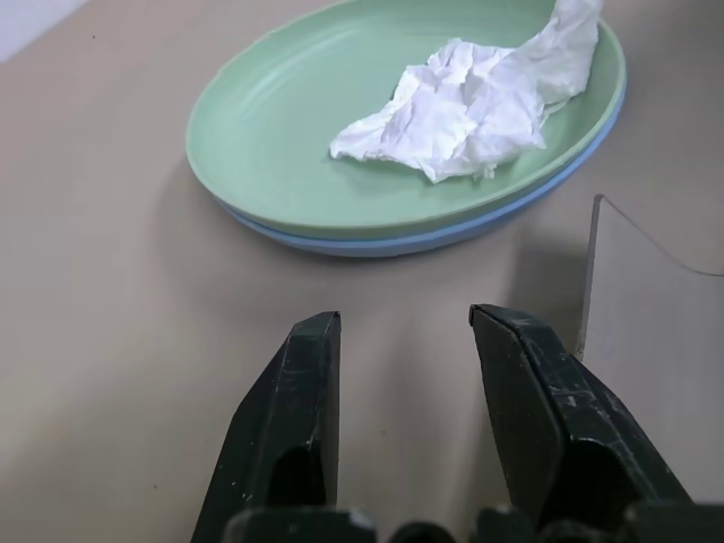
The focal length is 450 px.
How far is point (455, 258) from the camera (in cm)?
16.3
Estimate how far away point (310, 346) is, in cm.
7.8
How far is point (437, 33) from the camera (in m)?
0.247
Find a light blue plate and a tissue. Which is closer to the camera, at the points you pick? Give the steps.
Light blue plate: pixel (473, 226), depth: about 15.1 cm
Tissue: pixel (464, 112), depth: about 18.8 cm
Compare the depths: 15.1 < 18.8
Closer to the camera: light blue plate
